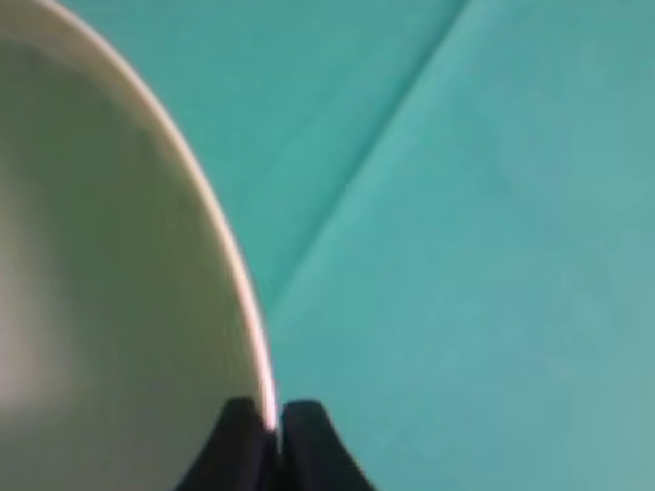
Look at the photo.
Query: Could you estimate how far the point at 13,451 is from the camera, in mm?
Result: That's 135 millimeters.
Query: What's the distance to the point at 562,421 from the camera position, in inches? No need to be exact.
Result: It's 11 inches away.
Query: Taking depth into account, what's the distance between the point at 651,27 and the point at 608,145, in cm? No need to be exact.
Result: Close to 5 centimeters.
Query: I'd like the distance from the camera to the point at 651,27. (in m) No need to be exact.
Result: I'd say 0.31 meters.
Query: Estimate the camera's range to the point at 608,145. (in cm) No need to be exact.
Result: Roughly 30 centimeters.
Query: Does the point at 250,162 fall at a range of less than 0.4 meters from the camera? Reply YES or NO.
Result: YES.
